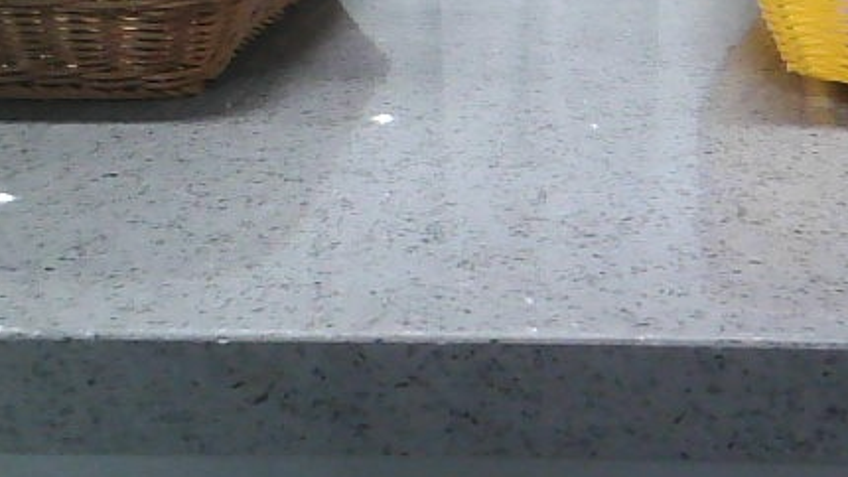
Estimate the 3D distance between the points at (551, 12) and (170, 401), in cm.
67.1
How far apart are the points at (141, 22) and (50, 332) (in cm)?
16.6
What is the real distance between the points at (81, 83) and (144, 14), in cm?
5.4
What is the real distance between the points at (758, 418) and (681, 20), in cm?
64.0
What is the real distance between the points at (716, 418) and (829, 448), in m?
0.03
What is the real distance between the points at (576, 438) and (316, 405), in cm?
7.0
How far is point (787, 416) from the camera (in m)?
0.26
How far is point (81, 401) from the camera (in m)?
0.26
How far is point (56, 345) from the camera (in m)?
0.25
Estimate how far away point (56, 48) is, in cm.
38.9
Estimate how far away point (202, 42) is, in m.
0.40
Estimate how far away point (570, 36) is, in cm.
86.7
